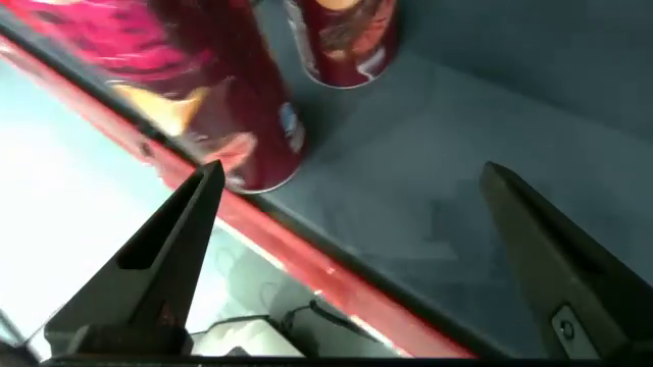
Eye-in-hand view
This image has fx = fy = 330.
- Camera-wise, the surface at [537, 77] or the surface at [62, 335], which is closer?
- the surface at [62, 335]
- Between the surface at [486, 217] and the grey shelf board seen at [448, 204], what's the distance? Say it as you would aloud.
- two centimetres
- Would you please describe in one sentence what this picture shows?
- Two black gripper fingers are in front of a dark grey surface with a red edge, on which two dark red cylindrical containers with colourful printing are standing.
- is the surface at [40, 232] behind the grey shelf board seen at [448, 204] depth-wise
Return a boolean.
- true
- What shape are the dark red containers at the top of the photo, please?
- Cylindrical, like cans
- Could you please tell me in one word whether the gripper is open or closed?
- Open
